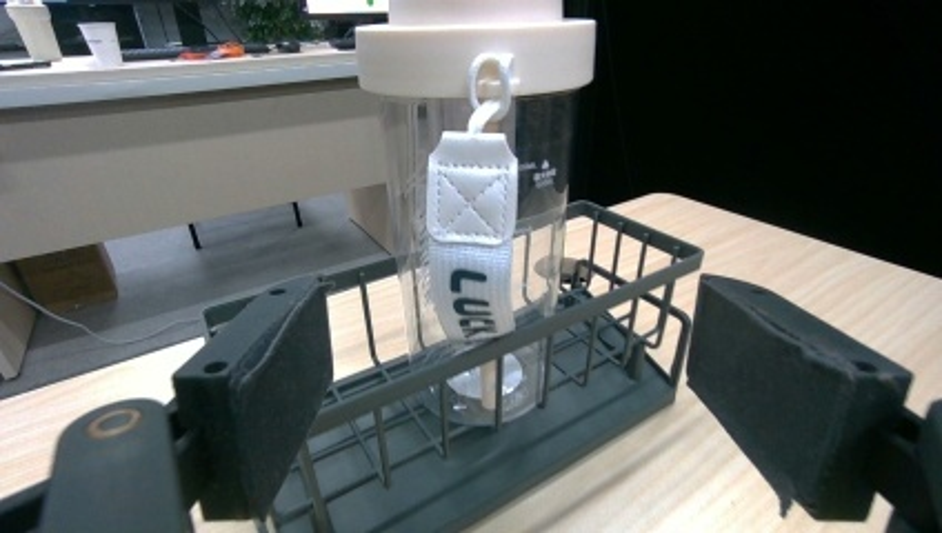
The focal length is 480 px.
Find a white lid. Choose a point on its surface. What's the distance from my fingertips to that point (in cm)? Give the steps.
Where the fingertips would meet: at (512, 298), depth ~ 11.4 cm
White lid: at (416, 52), depth ~ 14.5 cm
Forward = object depth - fingertip depth = 14.5 - 11.4 = 3.1 cm
Right of the fingertips ~ -2.6 cm
Down from the fingertips ~ -7.2 cm
Total distance = sqrt(forward**2 + right**2 + down**2) = sqrt(3.1**2 + (-2.6)**2 + (-7.2)**2) = 8.3 cm
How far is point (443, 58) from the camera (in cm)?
14.3
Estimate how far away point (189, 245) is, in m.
2.00
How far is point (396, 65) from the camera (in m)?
0.15
